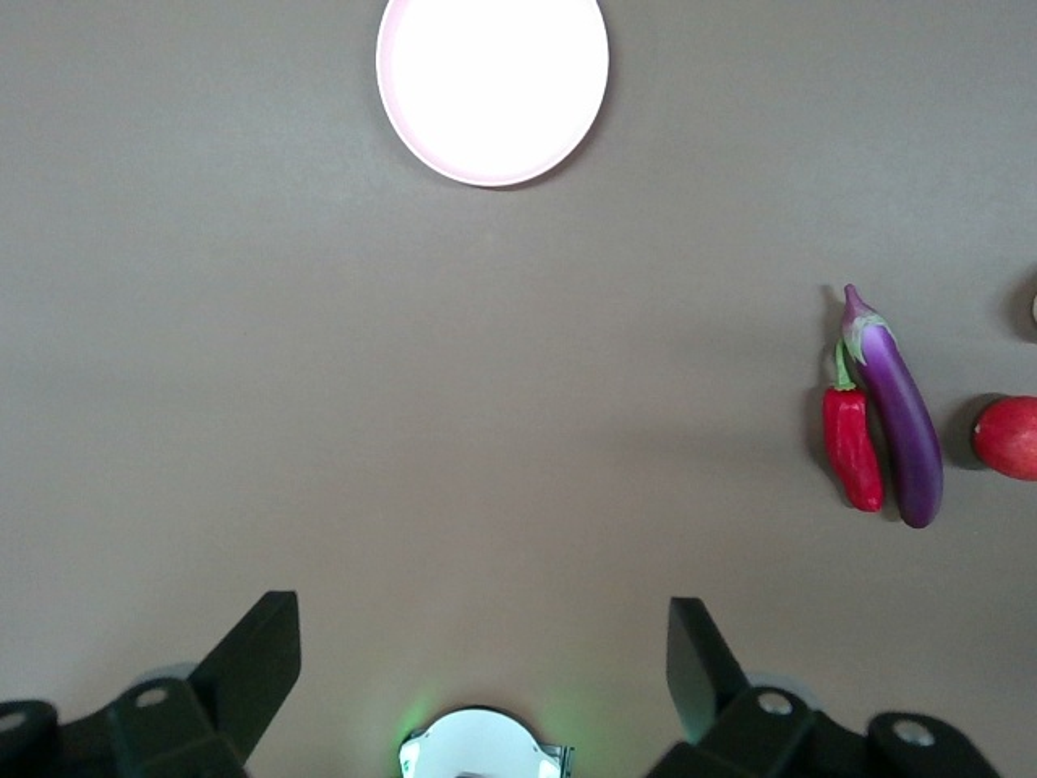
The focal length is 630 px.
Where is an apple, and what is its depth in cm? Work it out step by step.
Pixel: (1007, 425)
Endpoints: (1004, 397), (1004, 474)
Apparent span = 474 - 397 = 77 px
Physical span ≈ 6.9 cm
Depth = focal length * physical span / apparent span = 630 * 6.9 / 77 = 56.5 cm
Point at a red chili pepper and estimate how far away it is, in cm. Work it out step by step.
Pixel: (848, 441)
Endpoints: (836, 373), (863, 510)
Apparent span = sqrt((863 - 836)^2 + (510 - 373)^2) = 140 px
Physical span ≈ 13.7 cm
Depth = focal length * physical span / apparent span = 630 * 13.7 / 140 = 61.6 cm
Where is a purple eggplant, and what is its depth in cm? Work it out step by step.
Pixel: (913, 441)
Endpoints: (861, 298), (933, 519)
Apparent span = sqrt((933 - 861)^2 + (519 - 298)^2) = 232 px
Physical span ≈ 22.4 cm
Depth = focal length * physical span / apparent span = 630 * 22.4 / 232 = 60.8 cm
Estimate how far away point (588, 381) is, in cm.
61.6
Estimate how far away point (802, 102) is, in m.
0.543
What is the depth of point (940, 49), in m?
0.525
